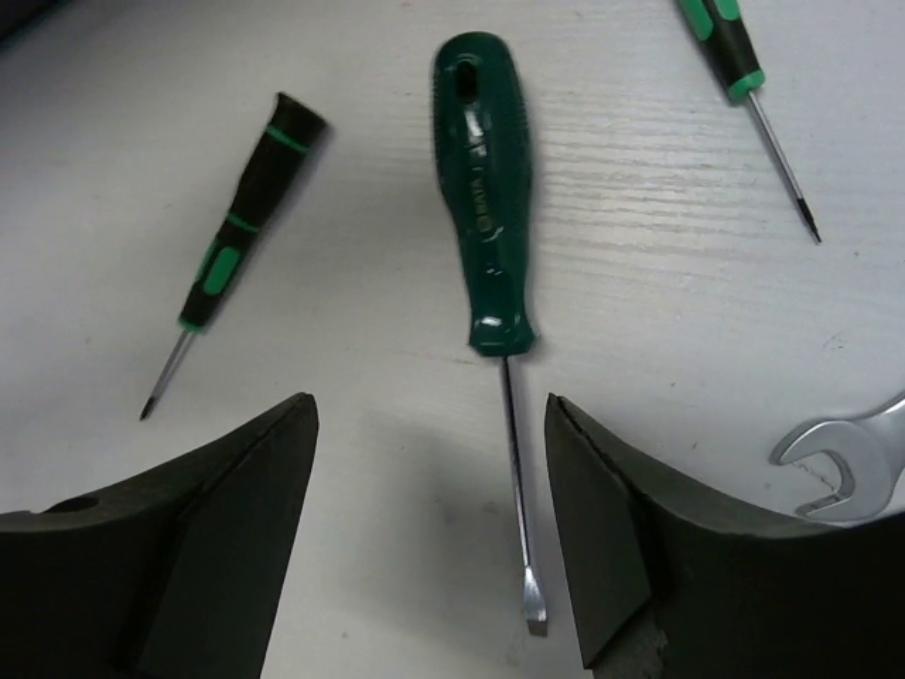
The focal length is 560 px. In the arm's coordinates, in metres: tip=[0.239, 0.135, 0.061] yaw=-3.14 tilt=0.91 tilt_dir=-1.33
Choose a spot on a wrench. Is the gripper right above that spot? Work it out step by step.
Wrench: pixel (849, 453)
Spot straight below the gripper: (473, 393)
Error right in the picture ≈ 0.115 m
Error up in the picture ≈ -0.013 m
Picture right, in the arm's axes = (cos(yaw), sin(yaw)) = (cos(-3.14), sin(-3.14)) = (-1.000, -0.002)
Picture up, in the arm's axes = (-sin(yaw), cos(yaw)) = (0.002, -1.000)
Move = error right × picture right + error up × picture up = 0.115 × (-1.000, -0.002) + (-0.013) × (0.002, -1.000) = (-0.115, 0.013) m
New position = tip + move = (0.239, 0.135) + (-0.115, 0.013) = (0.124, 0.148) m
Length of the move = √((-0.115)² + 0.013²) = 0.116 m
Lined up (within 0.02 m)? 0.116 ≥ 0.02, so no
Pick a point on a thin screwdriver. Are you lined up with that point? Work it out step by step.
Thin screwdriver: pixel (736, 57)
Spot straight below the gripper: (473, 393)
Error right in the picture ≈ 0.081 m
Error up in the picture ≈ 0.102 m
Picture right, in the arm's axes = (cos(yaw), sin(yaw)) = (cos(-3.14), sin(-3.14)) = (-1.000, -0.002)
Picture up, in the arm's axes = (-sin(yaw), cos(yaw)) = (0.002, -1.000)
Move = error right × picture right + error up × picture up = 0.081 × (-1.000, -0.002) + 0.102 × (0.002, -1.000) = (-0.081, -0.102) m
New position = tip + move = (0.239, 0.135) + (-0.081, -0.102) = (0.158, 0.033) m
Length of the move = √((-0.081)² + (-0.102)²) = 0.130 m
Lined up (within 0.02 m)? 0.130 ≥ 0.02, so no
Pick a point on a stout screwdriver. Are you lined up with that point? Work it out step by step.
Stout screwdriver: pixel (485, 212)
Spot straight below the gripper: (473, 393)
Error right in the picture ≈ 0.010 m
Error up in the picture ≈ 0.057 m
Picture right, in the arm's axes = (cos(yaw), sin(yaw)) = (cos(-3.14), sin(-3.14)) = (-1.000, -0.002)
Picture up, in the arm's axes = (-sin(yaw), cos(yaw)) = (0.002, -1.000)
Move = error right × picture right + error up × picture up = 0.010 × (-1.000, -0.002) + 0.057 × (0.002, -1.000) = (-0.010, -0.057) m
New position = tip + move = (0.239, 0.135) + (-0.010, -0.057) = (0.229, 0.078) m
Length of the move = √((-0.010)² + (-0.057)²) = 0.058 m
Lined up (within 0.02 m)? 0.058 ≥ 0.02, so no
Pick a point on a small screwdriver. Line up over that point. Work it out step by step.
Small screwdriver: pixel (241, 227)
Spot straight below the gripper: (473, 393)
Error right in the picture ≈ -0.086 m
Error up in the picture ≈ 0.060 m
Picture right, in the arm's axes = (cos(yaw), sin(yaw)) = (cos(-3.14), sin(-3.14)) = (-1.000, -0.002)
Picture up, in the arm's axes = (-sin(yaw), cos(yaw)) = (0.002, -1.000)
Move = error right × picture right + error up × picture up = -0.086 × (-1.000, -0.002) + 0.060 × (0.002, -1.000) = (0.086, -0.060) m
New position = tip + move = (0.239, 0.135) + (0.086, -0.060) = (0.325, 0.075) m
Length of the move = √(0.086² + (-0.060)²) = 0.105 m
Lined up before moving (within 0.02 m)? 0.105 ≥ 0.02, so no
